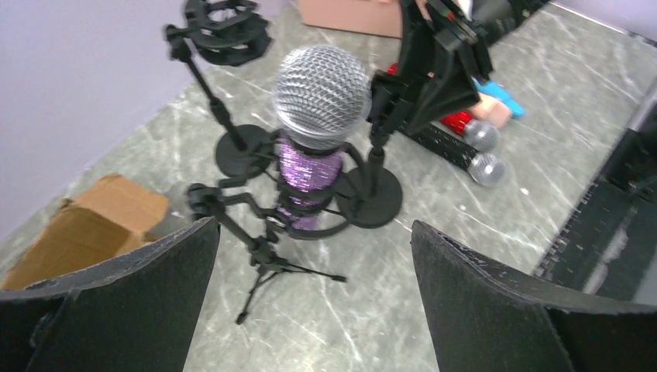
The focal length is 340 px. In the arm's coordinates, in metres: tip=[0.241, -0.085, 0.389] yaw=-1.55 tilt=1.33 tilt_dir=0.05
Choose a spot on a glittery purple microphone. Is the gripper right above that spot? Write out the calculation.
Glittery purple microphone: at (322, 85)
Spot straight below the gripper: (348, 310)
Gap right in the image ≈ 0.005 m, after correcting for the viewing angle (in raw pixels, the point is left of the landing spot)
Gap up in the image ≈ 0.066 m
Image right, in the arm's axes = (cos(yaw), sin(yaw)) = (cos(-1.55), sin(-1.55)) = (0.021, -1.000)
Image up, in the arm's axes = (-sin(yaw), cos(yaw)) = (1.000, 0.021)
Move = gap right × image right + gap up × image up = 0.005 × (0.021, -1.000) + 0.066 × (1.000, 0.021) = (0.066, -0.004) m
New position = tip + move = (0.241, -0.085) + (0.066, -0.004) = (0.307, -0.089) m
Distance to move = √(0.066² + (-0.004)²) = 0.066 m
Lined up (within 0.02 m)? 0.066 ≥ 0.02, so no
